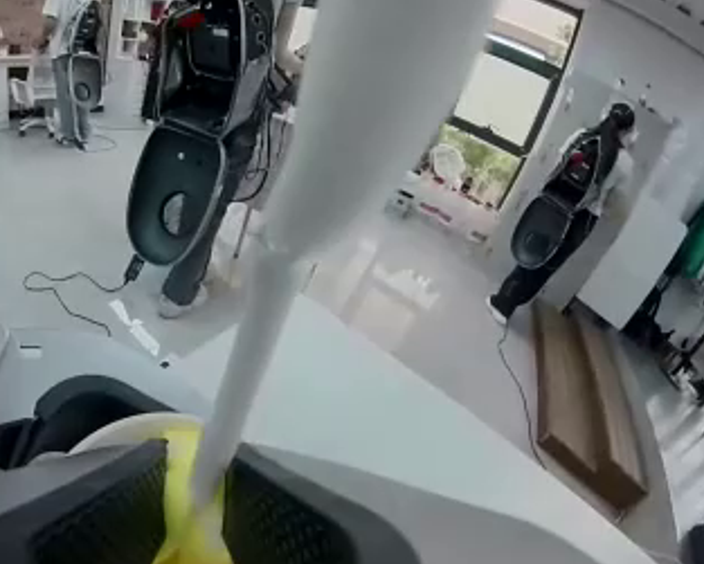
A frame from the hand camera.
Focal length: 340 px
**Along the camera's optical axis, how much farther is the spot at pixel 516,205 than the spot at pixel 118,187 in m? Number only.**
1.4

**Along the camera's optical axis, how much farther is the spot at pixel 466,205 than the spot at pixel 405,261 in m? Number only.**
0.7

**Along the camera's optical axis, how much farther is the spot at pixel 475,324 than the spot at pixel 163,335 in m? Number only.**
1.2

